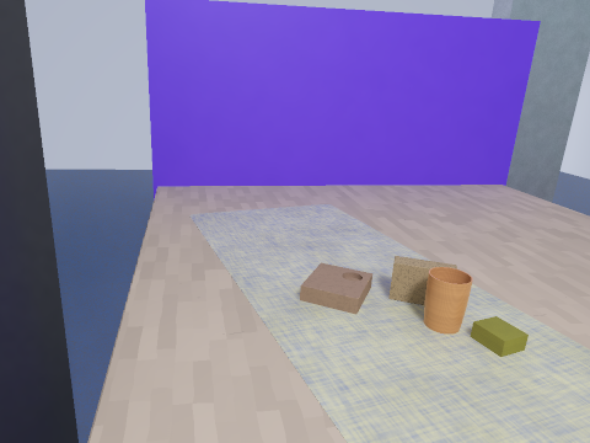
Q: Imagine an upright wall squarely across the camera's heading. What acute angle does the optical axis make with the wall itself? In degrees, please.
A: 72
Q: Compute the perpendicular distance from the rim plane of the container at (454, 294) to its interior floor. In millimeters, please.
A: 54
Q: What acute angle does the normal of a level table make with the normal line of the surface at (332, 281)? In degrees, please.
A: 0
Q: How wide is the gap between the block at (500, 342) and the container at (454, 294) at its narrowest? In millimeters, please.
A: 11
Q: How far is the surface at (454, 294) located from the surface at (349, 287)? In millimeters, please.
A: 119
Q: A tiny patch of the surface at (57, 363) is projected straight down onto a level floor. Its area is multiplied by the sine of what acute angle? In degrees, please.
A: 0
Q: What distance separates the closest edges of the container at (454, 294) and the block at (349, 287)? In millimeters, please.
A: 70
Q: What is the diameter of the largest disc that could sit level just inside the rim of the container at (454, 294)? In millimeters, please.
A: 42
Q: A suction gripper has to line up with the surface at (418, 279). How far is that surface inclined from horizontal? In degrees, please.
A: 90
